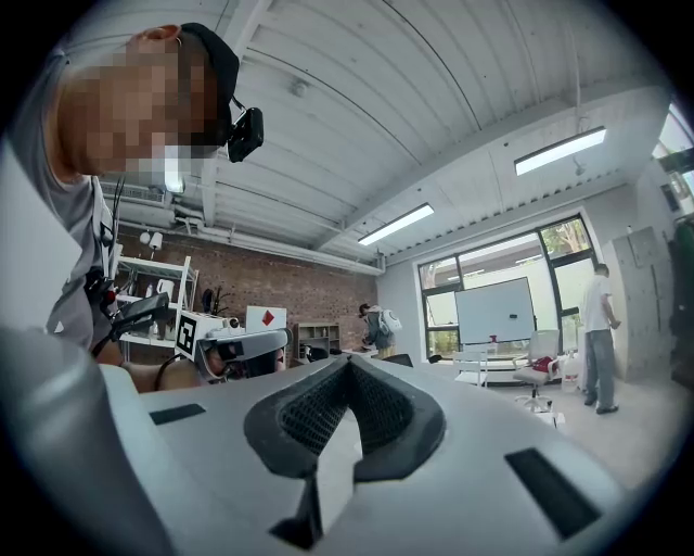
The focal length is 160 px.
point column 278, row 134 vs point column 387, row 253 farther	point column 387, row 253
point column 489, row 234 vs point column 364, row 276 farther	point column 364, row 276
point column 426, row 164 vs point column 491, row 275 farther	point column 491, row 275
depth reading for point column 287, row 306	281 centimetres
d(point column 489, row 234, point column 491, row 275)	78 centimetres
